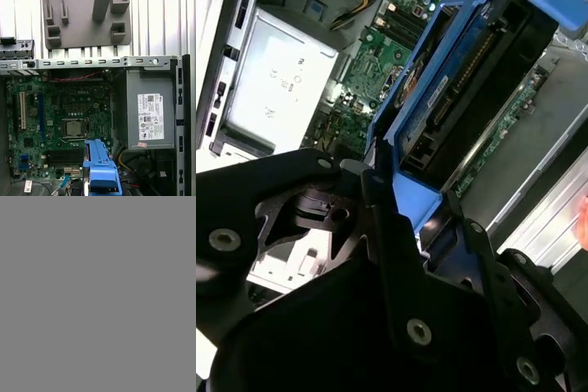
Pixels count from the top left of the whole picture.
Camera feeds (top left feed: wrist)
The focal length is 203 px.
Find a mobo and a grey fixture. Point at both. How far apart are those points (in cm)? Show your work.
Mobo: pixel (60, 126), depth: about 47.7 cm
Grey fixture: pixel (85, 18), depth: about 48.2 cm
Difference in the image plane: about 26.3 cm
Depth difference = 48.2 - 47.7 = 0.5 cm
Distance = sqrt(difference in the image plane^2 + depth difference^2) = sqrt(26.3^2 + 0.5^2) = 26.3 cm
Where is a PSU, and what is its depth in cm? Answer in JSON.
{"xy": [151, 115], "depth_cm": 34.0}
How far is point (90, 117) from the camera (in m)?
0.478
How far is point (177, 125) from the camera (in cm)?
33.2
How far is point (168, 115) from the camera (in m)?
0.339
